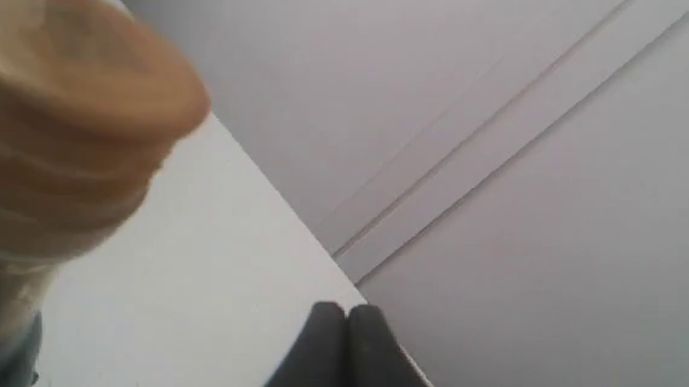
left/right distance from the fingertips to the cap at pixel x=63, y=108
Give it in centimetres. Tell me briefly.
3.8 cm left, more or less.
As viewed from the wrist camera, by how much is the cap at pixel x=63, y=108 above or below the gripper's line in centimetres? Tell me briefly.
Should be 5.4 cm up.
